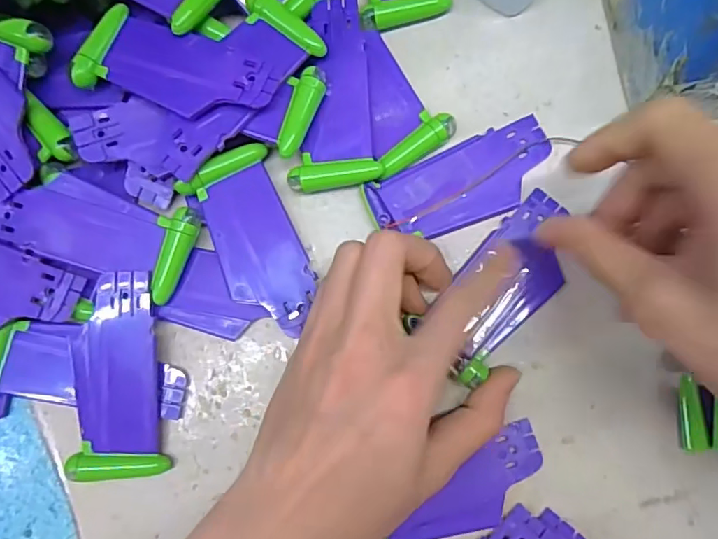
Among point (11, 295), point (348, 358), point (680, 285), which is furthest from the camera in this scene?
point (11, 295)

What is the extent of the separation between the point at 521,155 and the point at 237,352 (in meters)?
0.161

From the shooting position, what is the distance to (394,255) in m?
0.207

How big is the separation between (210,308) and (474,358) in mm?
121

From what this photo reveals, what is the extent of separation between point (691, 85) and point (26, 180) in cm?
28.6

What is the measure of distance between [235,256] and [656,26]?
0.678 ft

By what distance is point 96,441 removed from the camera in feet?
0.762

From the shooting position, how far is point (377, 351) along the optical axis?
0.197 meters

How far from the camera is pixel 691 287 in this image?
160mm

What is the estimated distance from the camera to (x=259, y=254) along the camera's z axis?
0.789ft

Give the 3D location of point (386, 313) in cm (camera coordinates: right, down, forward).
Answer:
(1.1, 1.7, 20.4)

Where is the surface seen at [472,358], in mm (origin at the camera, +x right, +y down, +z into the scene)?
(50, 39, 233)

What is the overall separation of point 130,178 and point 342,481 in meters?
0.165

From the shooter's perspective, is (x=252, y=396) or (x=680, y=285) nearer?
(x=680, y=285)

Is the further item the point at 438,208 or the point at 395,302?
the point at 438,208

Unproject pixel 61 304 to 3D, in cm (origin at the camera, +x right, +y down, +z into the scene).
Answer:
(-13.2, 1.5, 23.5)

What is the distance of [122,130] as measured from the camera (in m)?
0.238

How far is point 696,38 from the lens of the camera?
0.203 meters

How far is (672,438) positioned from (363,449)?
141 mm

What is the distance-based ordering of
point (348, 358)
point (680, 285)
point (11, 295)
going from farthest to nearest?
point (11, 295)
point (348, 358)
point (680, 285)

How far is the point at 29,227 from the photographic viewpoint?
0.775 feet

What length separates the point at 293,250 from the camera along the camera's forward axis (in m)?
0.243
